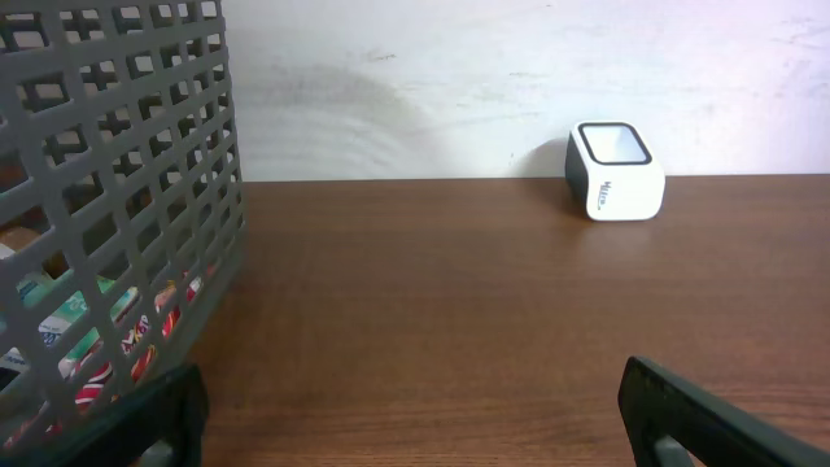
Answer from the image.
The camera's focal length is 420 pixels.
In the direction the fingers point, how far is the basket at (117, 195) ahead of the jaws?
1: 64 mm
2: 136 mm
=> 2
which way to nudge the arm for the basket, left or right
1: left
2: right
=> 1
